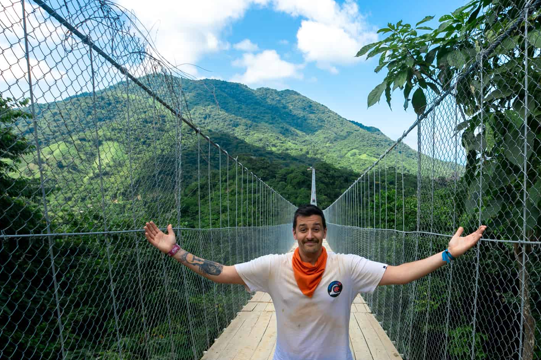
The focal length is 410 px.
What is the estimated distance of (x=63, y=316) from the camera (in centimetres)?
502

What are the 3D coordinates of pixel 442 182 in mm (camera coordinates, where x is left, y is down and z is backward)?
(-1423, 21, -3266)

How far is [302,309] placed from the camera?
189 centimetres

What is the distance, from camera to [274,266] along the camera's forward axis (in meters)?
2.00

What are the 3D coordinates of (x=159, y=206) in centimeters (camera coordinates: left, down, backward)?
(91, 23, -351)

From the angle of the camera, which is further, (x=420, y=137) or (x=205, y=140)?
(x=205, y=140)

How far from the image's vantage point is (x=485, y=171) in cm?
221

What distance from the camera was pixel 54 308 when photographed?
4.43 m

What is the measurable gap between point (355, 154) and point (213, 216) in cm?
3845

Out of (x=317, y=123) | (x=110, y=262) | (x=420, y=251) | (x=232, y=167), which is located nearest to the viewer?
(x=110, y=262)

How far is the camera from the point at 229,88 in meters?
34.4

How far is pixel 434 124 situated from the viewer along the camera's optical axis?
10.6 feet

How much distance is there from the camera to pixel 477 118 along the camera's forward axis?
2.43 m

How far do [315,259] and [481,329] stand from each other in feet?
7.34

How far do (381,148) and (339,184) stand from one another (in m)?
13.7

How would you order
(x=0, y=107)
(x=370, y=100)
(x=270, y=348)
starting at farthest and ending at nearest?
1. (x=270, y=348)
2. (x=370, y=100)
3. (x=0, y=107)

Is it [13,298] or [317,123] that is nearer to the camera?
[13,298]

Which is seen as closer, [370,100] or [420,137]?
[370,100]

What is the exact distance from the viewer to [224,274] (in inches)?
82.3

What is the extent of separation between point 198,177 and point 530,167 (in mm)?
3142

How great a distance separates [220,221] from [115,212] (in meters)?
2.72

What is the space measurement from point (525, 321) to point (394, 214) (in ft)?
9.09

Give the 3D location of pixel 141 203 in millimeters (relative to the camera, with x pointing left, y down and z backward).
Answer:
(955, 182, -3169)
